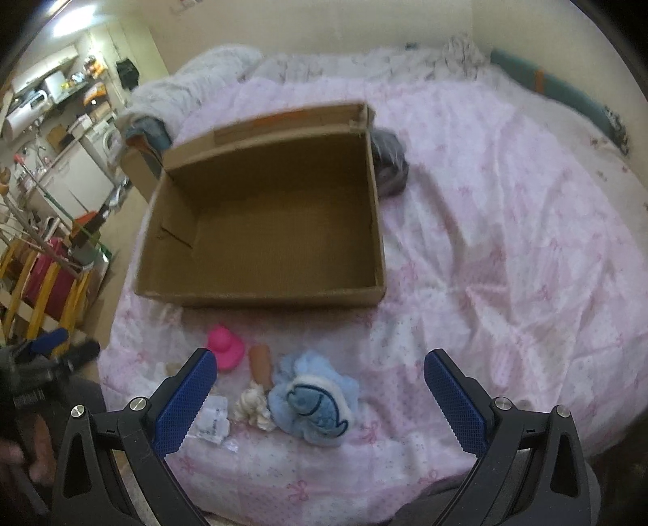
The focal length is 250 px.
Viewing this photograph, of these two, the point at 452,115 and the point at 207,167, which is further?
the point at 452,115

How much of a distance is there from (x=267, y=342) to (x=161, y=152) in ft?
1.926

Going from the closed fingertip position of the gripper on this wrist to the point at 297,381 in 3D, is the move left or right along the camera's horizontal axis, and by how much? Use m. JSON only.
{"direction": "left", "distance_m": 0.021}

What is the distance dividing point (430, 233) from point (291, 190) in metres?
0.211

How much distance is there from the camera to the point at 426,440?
0.632 feet

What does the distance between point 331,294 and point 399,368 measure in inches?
4.01

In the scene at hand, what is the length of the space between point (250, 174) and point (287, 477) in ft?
1.213

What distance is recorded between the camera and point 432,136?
0.425m

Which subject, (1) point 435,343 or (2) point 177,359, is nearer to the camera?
(1) point 435,343

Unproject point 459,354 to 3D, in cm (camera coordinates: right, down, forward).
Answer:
(13.9, 7.4, 21.7)

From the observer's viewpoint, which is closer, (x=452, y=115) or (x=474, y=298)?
(x=474, y=298)

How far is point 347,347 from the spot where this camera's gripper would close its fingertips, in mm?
128

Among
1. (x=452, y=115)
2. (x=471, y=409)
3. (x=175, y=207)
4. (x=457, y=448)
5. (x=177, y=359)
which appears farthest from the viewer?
(x=452, y=115)

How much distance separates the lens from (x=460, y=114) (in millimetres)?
479

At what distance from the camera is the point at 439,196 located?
1.090 feet

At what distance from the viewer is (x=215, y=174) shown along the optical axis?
308 millimetres

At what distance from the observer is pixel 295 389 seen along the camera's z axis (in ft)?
0.606

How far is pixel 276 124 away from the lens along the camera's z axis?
39.3 cm

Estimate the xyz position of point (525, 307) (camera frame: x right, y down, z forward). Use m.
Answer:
(0.248, 0.033, 0.227)

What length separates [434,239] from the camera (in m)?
0.311

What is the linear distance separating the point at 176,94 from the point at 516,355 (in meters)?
0.951

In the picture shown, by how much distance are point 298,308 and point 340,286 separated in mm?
58

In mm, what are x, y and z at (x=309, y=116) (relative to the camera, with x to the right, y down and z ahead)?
(-23, -297, 381)

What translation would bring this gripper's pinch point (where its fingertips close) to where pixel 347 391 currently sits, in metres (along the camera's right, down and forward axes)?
(0.022, 0.063, 0.079)

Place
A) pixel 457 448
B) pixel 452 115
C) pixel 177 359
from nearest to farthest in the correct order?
1. pixel 457 448
2. pixel 177 359
3. pixel 452 115

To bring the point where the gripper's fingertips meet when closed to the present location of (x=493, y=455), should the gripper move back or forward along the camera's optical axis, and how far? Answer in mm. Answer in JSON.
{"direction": "back", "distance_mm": 88}

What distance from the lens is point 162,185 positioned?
0.925 feet
